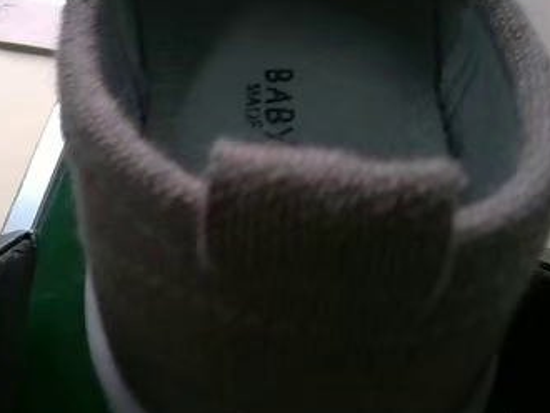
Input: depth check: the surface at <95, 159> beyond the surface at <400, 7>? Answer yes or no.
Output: no
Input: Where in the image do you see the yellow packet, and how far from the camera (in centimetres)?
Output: I can't see the yellow packet here.
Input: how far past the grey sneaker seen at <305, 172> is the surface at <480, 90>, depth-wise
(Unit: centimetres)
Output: 2.7 cm
